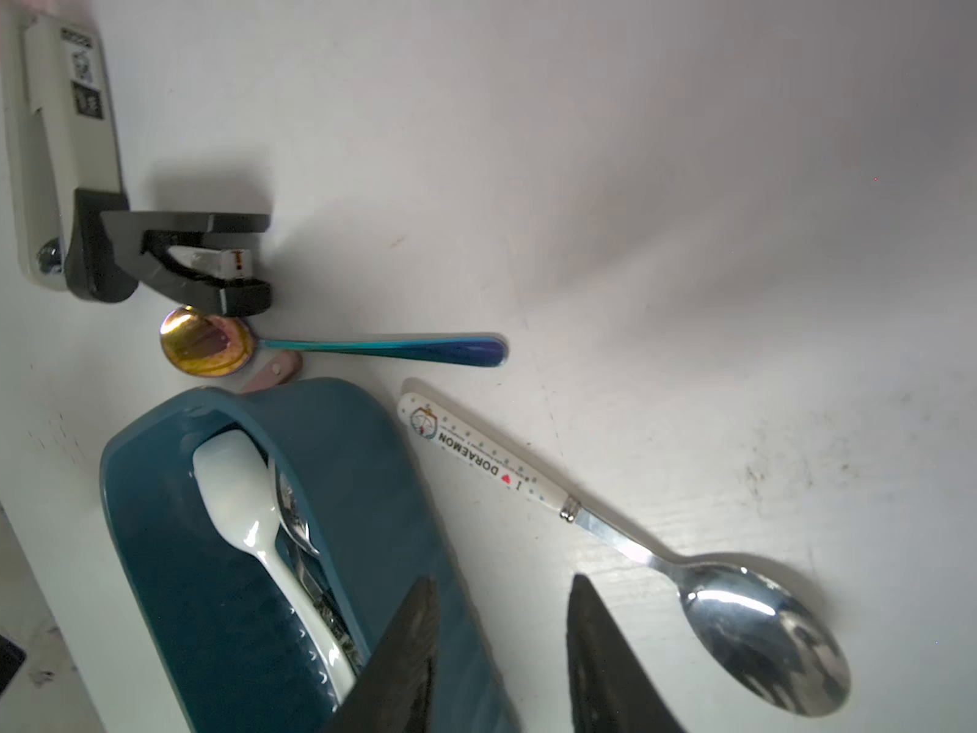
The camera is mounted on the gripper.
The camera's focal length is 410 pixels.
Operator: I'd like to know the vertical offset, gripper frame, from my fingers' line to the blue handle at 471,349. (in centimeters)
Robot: 1.9 centimetres up
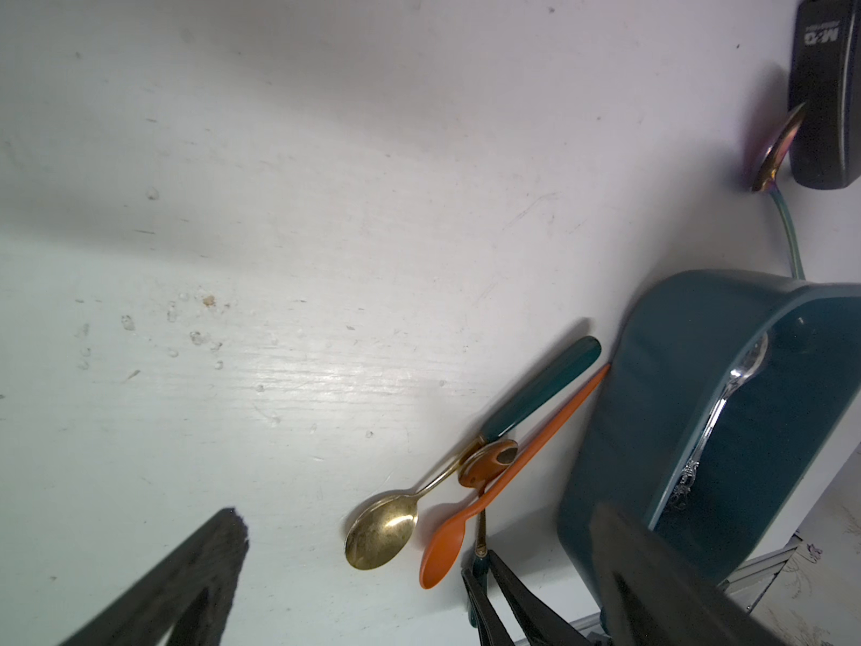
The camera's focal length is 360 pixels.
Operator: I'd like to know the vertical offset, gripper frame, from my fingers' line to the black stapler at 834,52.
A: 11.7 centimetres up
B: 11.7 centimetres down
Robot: A
